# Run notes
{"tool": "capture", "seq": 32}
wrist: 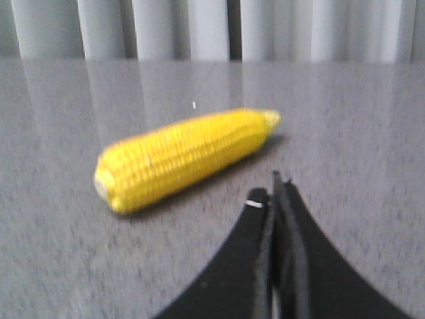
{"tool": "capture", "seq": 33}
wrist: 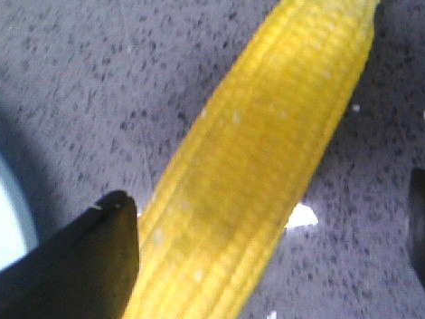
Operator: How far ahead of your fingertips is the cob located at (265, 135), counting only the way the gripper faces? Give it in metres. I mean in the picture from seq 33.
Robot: 0.039
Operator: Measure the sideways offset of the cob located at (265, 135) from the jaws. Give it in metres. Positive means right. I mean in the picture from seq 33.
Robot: -0.004
